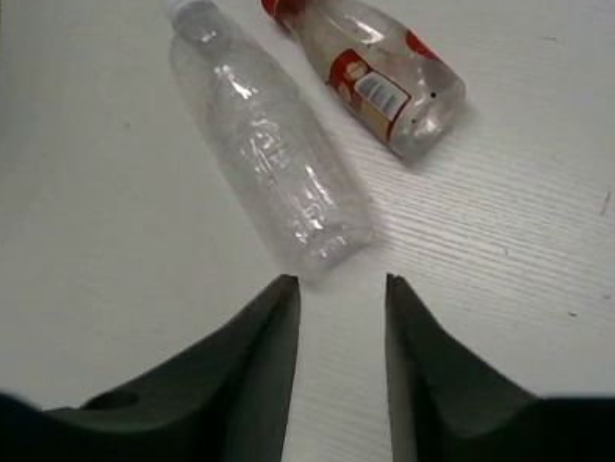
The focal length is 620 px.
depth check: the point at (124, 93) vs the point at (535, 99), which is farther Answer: The point at (124, 93) is more distant.
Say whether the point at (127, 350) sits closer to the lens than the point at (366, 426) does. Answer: no
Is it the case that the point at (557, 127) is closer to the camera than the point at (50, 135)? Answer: yes
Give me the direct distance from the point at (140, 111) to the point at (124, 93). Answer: About 21mm.
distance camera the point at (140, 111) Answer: About 452mm.
